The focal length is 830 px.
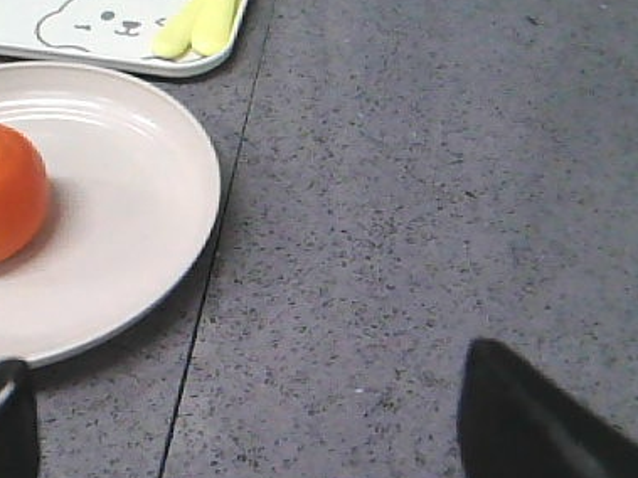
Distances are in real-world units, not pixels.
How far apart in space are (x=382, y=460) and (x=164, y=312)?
0.375ft

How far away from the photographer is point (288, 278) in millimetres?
389

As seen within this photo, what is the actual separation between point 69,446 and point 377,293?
0.151m

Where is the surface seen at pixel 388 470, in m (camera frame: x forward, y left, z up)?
(0.329, -0.026, -0.088)

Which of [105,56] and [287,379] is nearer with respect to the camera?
[287,379]

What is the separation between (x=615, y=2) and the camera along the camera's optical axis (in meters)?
0.572

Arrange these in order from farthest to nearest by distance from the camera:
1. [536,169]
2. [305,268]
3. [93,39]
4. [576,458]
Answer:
[93,39], [536,169], [305,268], [576,458]

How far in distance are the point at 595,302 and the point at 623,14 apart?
255 millimetres

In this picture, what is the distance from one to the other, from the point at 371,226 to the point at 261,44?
0.163 m

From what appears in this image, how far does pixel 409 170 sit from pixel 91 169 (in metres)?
0.168

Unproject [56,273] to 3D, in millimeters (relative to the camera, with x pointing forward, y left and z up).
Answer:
(377, 122, -16)

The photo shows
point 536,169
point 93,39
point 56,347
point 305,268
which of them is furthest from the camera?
point 93,39

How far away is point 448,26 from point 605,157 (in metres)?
0.141

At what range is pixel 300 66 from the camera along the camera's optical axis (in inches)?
19.74

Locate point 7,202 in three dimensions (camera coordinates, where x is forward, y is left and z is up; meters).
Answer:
(0.350, 0.135, 0.015)

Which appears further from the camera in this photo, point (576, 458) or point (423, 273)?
point (423, 273)

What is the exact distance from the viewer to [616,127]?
1.581 feet

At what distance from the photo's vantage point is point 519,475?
98 millimetres

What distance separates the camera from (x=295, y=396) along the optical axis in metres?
0.347

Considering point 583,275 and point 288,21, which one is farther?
point 288,21

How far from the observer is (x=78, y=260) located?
1.258 ft

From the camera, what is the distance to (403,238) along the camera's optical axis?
1.349ft

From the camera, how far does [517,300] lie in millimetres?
391
